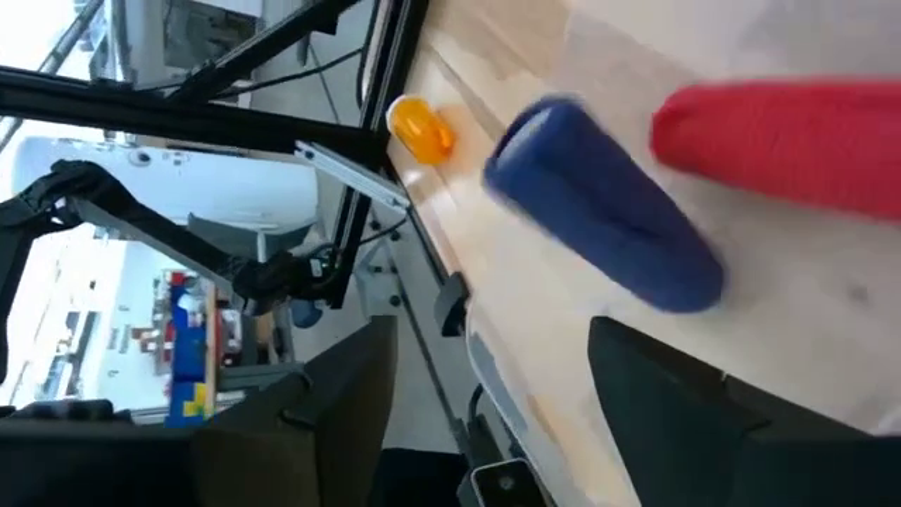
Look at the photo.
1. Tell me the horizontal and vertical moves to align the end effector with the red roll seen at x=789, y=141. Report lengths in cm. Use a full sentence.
The in-plane displacement between the gripper axis and the red roll seen at x=789, y=141 amounts to 9.2 cm right and 4.0 cm up.
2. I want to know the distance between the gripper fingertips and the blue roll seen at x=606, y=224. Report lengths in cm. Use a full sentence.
Distance from the claw tips to the blue roll seen at x=606, y=224 is estimated at 8.2 cm.
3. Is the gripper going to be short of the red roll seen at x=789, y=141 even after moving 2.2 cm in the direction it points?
Yes
